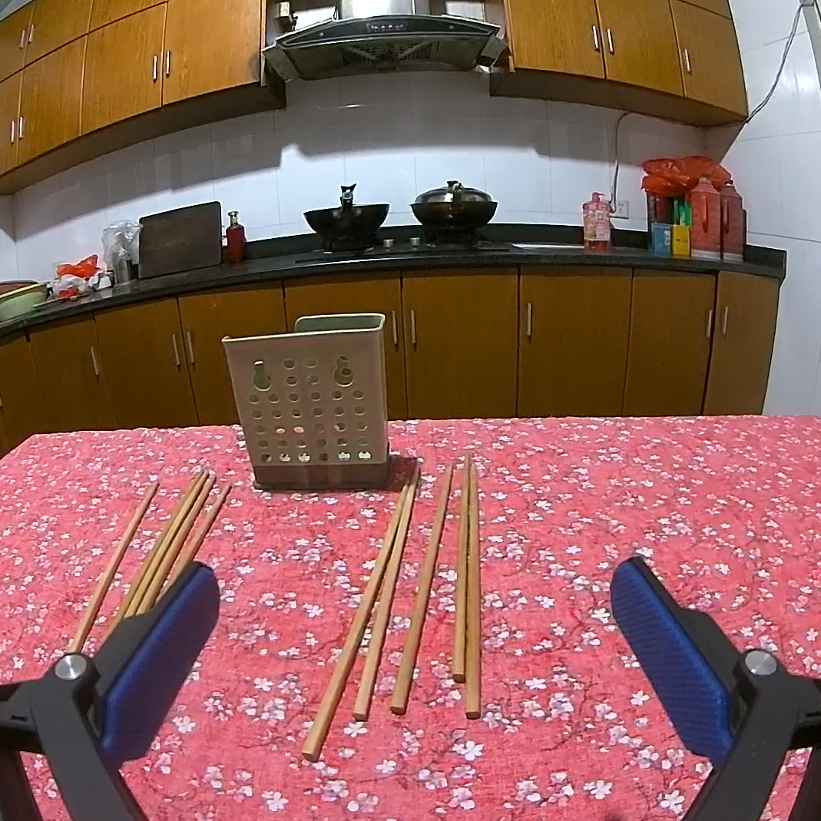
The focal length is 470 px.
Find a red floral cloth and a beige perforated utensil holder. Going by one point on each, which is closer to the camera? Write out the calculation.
Red floral cloth: pixel (532, 812), depth ≈ 15.3 cm
Beige perforated utensil holder: pixel (310, 389), depth ≈ 37.9 cm
Compare the depths: 15.3 < 37.9
Closer to the camera: red floral cloth
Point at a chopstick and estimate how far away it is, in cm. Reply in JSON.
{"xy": [447, 479], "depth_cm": 41.8}
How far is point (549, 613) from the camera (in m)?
0.268
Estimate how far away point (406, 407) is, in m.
1.603
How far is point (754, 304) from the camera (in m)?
1.486
